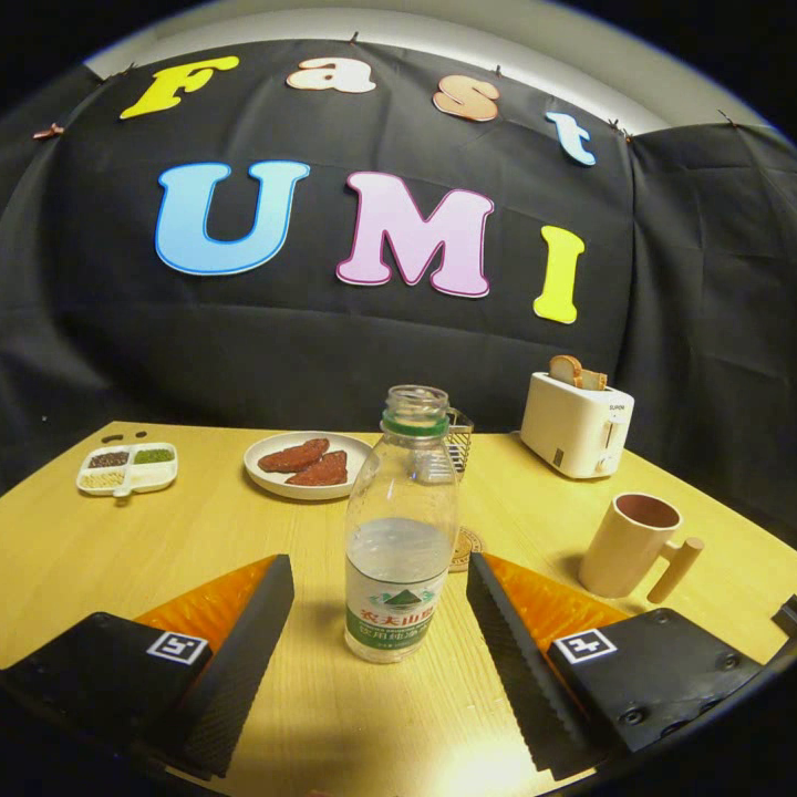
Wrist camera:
Relative to the bottle, the white divided tray @ <125, 477> in camera depth is farther.
Compared with the bottle, the cup sits to the right in the photo.
depth from camera, the bottle vs the toaster: closer
toward the toaster, the camera-relative depth direction for the cup: farther
The toaster sits, compared with the bottle, to the right in the photo.
To be in the horizontal centre of the wrist-camera image, the white divided tray @ <125, 477> would need to be nudged to the right.
